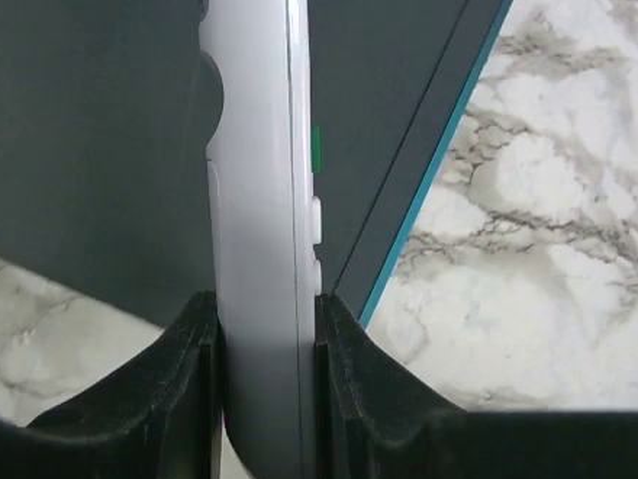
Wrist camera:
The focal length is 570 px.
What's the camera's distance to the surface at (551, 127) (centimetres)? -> 32 centimetres
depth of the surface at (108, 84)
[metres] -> 0.19 metres
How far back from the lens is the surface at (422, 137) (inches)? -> 9 inches
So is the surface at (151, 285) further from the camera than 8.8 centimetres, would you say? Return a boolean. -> true
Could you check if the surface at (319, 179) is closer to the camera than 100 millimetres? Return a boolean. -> false
